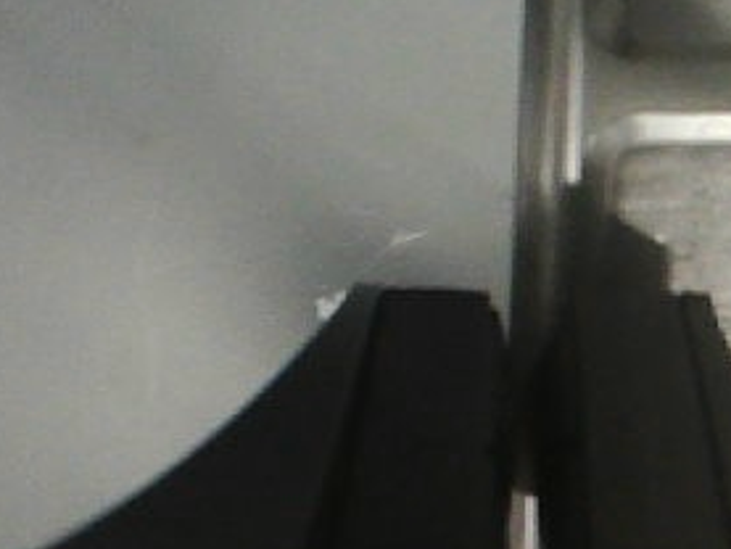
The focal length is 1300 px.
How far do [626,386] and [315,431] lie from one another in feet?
0.076

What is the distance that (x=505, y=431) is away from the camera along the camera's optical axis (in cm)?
10.3

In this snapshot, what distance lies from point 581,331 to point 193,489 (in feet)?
0.113

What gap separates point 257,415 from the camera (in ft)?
0.304

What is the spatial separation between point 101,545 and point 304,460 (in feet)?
0.053

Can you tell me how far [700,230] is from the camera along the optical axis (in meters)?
0.139

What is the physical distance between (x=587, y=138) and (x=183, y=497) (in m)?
0.064

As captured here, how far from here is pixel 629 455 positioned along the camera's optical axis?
8.9 centimetres

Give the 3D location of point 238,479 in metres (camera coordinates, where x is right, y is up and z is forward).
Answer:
(-0.008, -0.012, 0.085)

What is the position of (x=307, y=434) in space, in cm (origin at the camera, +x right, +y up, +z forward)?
(-0.4, -1.0, 9.1)

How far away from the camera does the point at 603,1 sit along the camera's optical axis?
12.9 centimetres

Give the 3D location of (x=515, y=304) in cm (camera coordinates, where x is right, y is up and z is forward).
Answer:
(1.3, -0.3, 11.7)

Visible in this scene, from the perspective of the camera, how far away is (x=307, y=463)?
0.285 feet

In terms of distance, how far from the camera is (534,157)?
0.125m

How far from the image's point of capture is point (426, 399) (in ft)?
0.322

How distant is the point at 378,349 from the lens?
104mm
